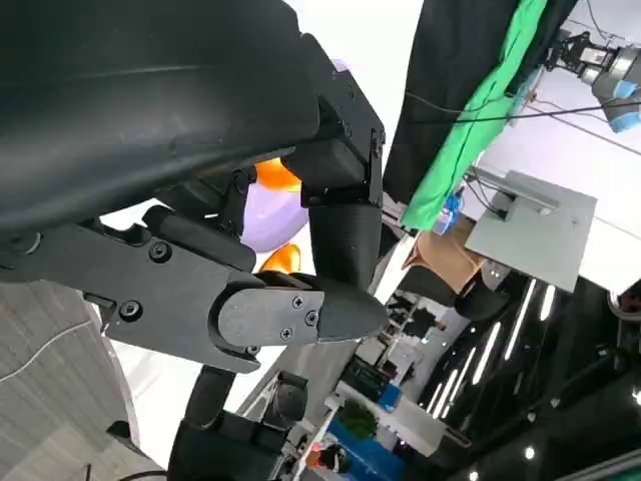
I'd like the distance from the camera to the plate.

16.8 inches.

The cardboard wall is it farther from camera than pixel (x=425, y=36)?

I don't see the cardboard wall anywhere in the frame.

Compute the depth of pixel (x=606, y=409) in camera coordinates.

120.2 inches.

